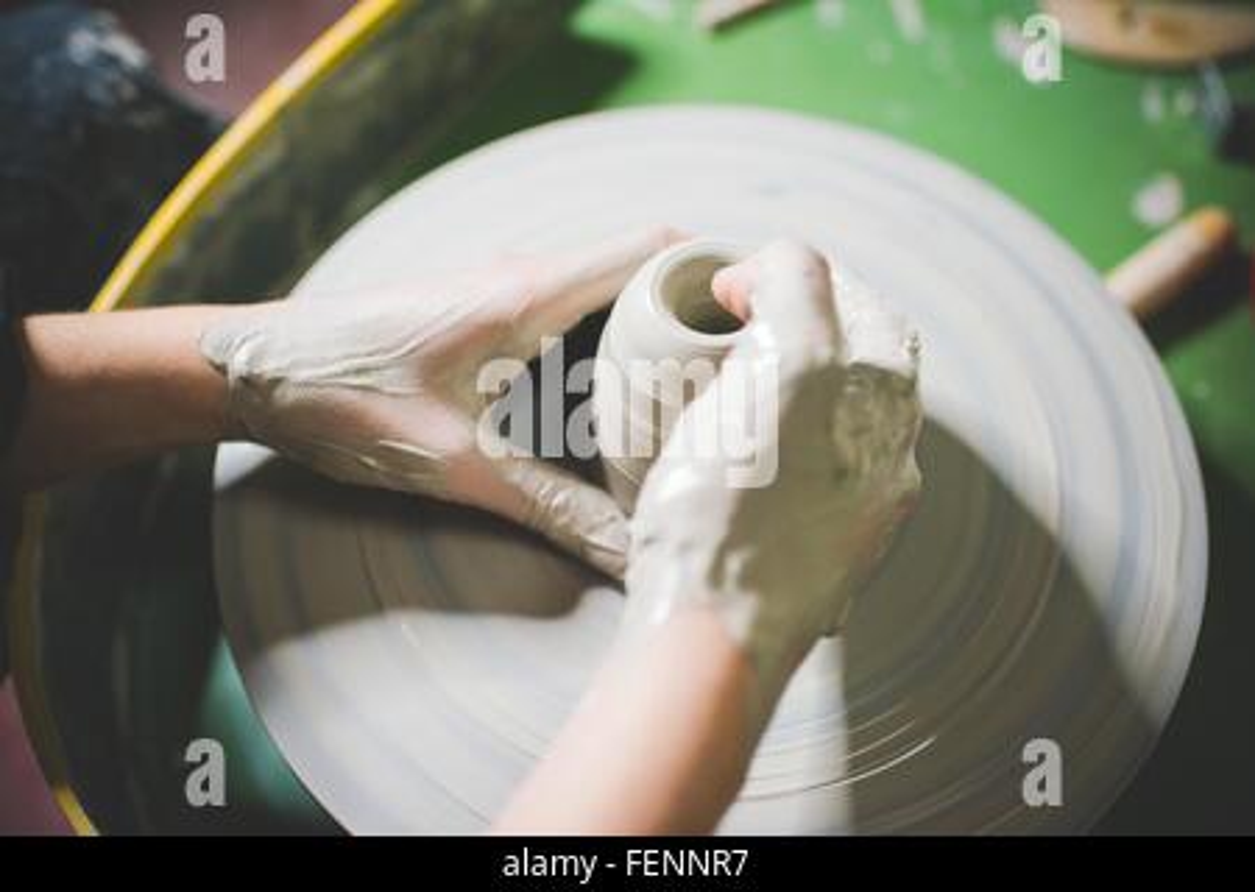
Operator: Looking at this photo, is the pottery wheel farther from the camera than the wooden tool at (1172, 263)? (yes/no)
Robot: No.
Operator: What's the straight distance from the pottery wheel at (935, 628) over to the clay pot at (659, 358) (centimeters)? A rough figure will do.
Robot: 13
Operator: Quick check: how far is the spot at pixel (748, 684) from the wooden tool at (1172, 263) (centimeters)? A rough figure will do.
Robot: 31
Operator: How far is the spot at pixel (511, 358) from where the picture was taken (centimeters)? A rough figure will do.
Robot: 59
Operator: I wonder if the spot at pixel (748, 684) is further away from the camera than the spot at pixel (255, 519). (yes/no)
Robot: No.
